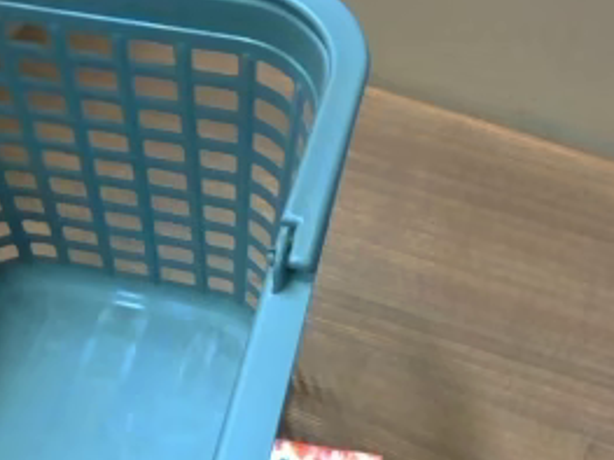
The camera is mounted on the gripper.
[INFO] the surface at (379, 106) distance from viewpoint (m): 0.735
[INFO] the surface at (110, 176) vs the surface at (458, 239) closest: surface at (110, 176)
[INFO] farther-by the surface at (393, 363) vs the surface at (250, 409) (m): 0.318
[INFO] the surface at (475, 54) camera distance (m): 0.694
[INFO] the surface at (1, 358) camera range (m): 0.522
